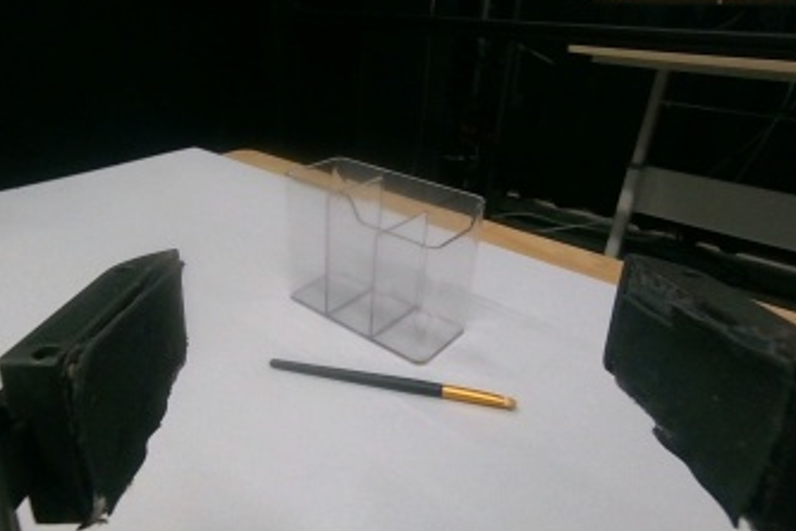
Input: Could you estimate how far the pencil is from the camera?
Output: 32.0 cm
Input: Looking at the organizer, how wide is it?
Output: 13.0 cm
